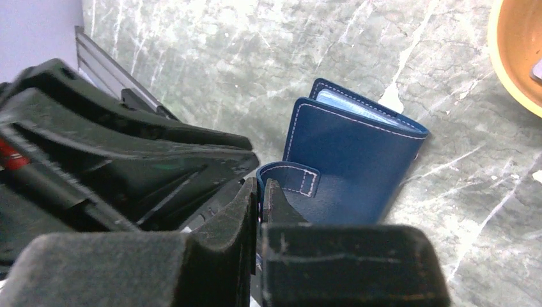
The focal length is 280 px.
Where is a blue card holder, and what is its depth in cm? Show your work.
Position in the image: (353, 145)
Edge pixels: (288, 132), (396, 189)
Span in pixels = √((396 - 288)² + (189 - 132)²) = 122 px
Actual span ≈ 7.3 cm
Depth = focal length × actual span / span in pixels = 280 × 7.3 / 122 = 16.8 cm
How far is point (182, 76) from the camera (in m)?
0.30
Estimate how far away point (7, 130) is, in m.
0.10
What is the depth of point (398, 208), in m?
0.18
